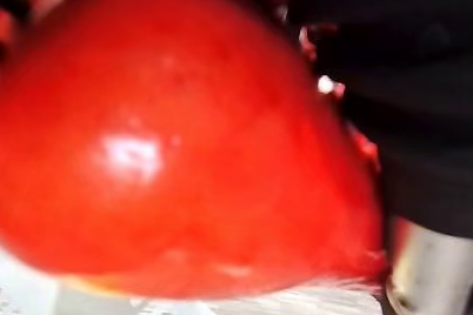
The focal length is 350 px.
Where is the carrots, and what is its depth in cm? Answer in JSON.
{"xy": [166, 133], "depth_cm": 5.6}
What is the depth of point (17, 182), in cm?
5.9
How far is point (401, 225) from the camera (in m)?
0.080
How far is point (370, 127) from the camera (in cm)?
6.7
